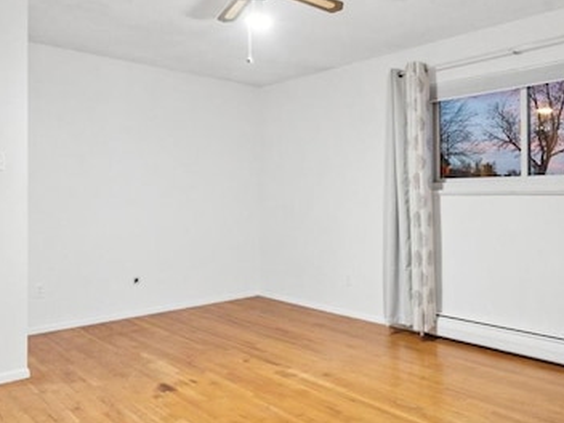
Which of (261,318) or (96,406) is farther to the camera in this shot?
(261,318)

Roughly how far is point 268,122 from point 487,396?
13.5 ft

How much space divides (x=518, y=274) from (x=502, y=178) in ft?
2.60

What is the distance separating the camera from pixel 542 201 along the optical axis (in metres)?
3.63

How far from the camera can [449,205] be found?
425 centimetres

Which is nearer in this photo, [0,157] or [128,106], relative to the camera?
[0,157]

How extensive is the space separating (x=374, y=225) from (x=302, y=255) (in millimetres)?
1107

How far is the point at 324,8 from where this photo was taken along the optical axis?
2772 millimetres

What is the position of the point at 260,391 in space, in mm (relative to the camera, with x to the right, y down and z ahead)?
(-131, 1135, 3090)

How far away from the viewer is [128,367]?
3562 millimetres

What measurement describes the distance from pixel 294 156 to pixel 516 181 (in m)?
2.59

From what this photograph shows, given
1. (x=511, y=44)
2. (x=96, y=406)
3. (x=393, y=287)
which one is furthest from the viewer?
(x=393, y=287)

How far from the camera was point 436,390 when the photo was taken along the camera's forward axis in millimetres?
3064

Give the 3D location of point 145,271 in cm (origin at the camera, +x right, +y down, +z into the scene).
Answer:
(-143, 63, 519)

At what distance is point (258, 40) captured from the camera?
4258 mm

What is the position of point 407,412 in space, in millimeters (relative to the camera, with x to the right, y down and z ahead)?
(717, 1139, 2744)

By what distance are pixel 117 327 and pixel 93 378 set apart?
1.33 metres

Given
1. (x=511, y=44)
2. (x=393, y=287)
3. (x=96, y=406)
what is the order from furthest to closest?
(x=393, y=287), (x=511, y=44), (x=96, y=406)

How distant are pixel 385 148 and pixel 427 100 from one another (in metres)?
0.59

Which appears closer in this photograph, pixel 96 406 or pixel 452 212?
pixel 96 406

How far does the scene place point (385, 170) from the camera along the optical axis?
14.9 feet

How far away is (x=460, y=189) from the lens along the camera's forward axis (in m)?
4.16

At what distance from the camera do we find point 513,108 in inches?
154
